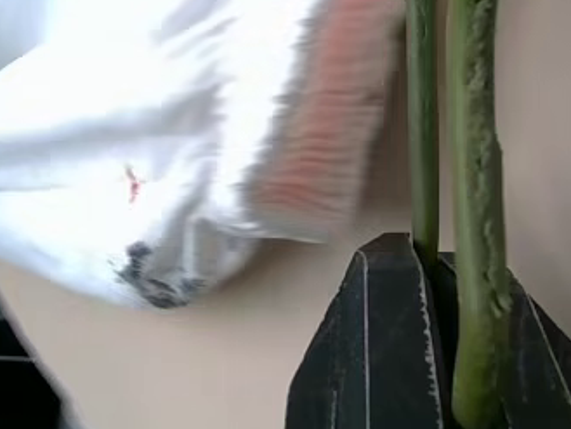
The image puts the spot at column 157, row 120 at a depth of 0.168 m.
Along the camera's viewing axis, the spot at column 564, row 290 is 0.105 m out.
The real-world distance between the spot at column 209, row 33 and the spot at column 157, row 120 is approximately 0.027 m.
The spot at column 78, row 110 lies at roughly 0.203 m from the camera.
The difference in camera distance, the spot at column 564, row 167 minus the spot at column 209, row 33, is -0.046 m.
